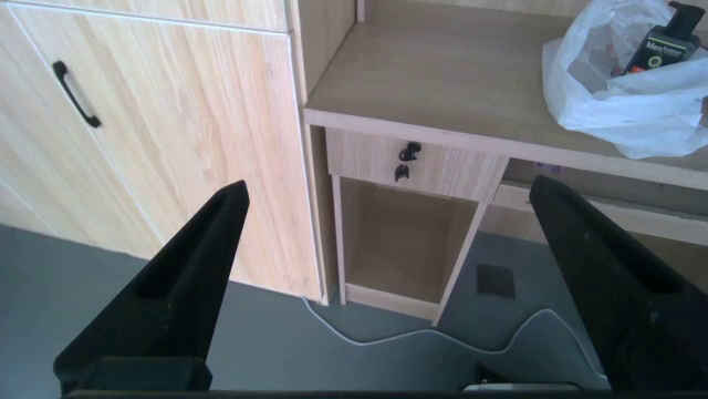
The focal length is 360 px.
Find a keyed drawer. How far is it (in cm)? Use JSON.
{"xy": [450, 172], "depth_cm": 58.3}
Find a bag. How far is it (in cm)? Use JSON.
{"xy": [635, 110], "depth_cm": 44.0}
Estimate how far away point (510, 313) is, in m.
1.046
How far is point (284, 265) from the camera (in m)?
0.920
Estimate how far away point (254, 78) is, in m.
0.526
